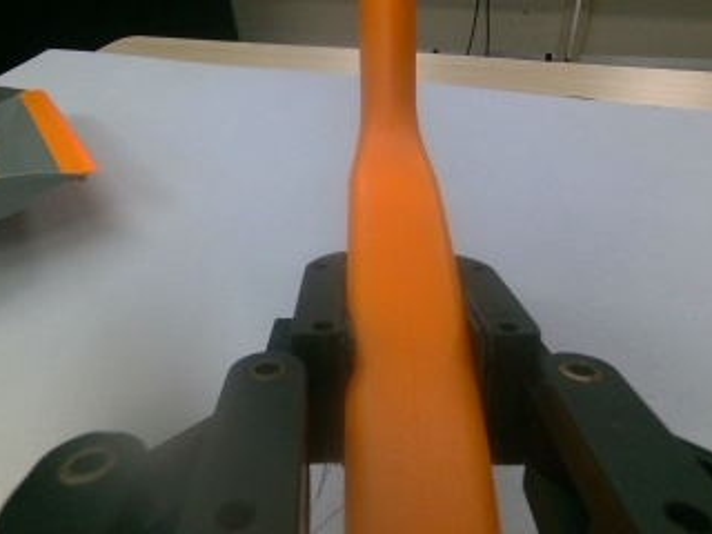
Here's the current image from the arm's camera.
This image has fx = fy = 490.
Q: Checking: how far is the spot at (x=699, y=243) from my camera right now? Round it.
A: I'd say 22 cm.
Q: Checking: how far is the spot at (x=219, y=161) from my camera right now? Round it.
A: I'd say 32 cm.
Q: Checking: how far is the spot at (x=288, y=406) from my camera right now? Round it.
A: I'd say 6 cm.
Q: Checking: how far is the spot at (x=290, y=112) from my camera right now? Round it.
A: I'd say 35 cm.
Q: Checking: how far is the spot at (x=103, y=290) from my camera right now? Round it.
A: I'd say 24 cm.
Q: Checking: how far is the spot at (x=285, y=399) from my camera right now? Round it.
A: I'd say 6 cm.
